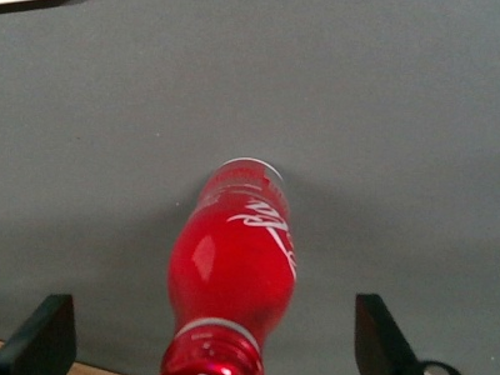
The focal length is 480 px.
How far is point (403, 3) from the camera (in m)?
0.278
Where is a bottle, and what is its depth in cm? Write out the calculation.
Pixel: (231, 261)
Opposite edges: (169, 293), (286, 305)
Span in pixels = sqrt((286 - 169)^2 + (305 - 293)^2) = 118 px
Physical span: about 4.3 cm
Distance = focal length * physical span / span in pixels = 480 * 4.3 / 118 = 17.5 cm
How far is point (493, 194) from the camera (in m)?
0.294
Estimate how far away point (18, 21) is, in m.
0.286
